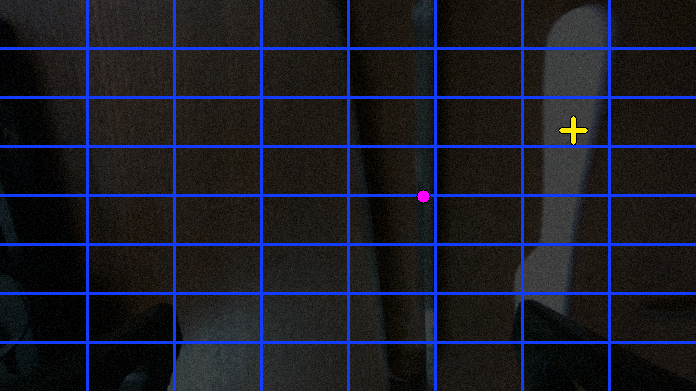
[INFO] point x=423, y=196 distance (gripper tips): 0.079 m
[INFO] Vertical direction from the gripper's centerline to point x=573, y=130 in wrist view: Up
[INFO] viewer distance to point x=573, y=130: 0.146 m
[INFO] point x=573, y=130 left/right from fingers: 0.094 m to the right
